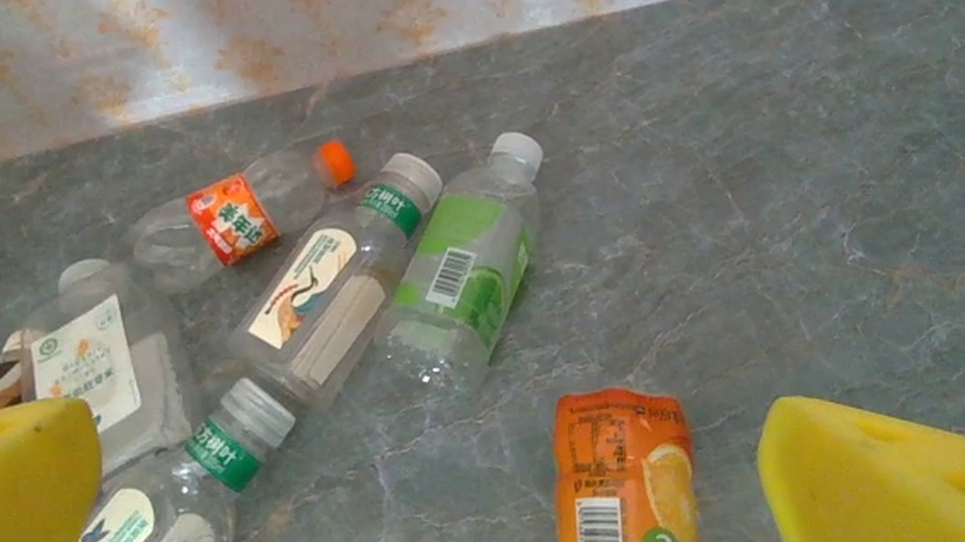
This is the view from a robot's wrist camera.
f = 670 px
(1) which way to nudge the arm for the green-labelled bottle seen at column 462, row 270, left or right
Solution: Right.
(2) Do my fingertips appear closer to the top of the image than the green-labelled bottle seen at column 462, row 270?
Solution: No.
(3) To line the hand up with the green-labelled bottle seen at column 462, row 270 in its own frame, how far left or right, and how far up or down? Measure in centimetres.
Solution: Right 1.9 centimetres and down 12.9 centimetres.
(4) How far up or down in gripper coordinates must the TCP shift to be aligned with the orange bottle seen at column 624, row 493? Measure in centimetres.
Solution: Down 16.2 centimetres.
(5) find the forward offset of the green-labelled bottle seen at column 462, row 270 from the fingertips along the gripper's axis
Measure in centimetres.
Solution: 23.3 centimetres.
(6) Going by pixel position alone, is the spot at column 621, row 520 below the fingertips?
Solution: Yes.
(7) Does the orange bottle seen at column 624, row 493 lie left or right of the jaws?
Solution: Right.
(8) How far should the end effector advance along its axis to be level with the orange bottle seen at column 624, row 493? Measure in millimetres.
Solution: 119 millimetres.
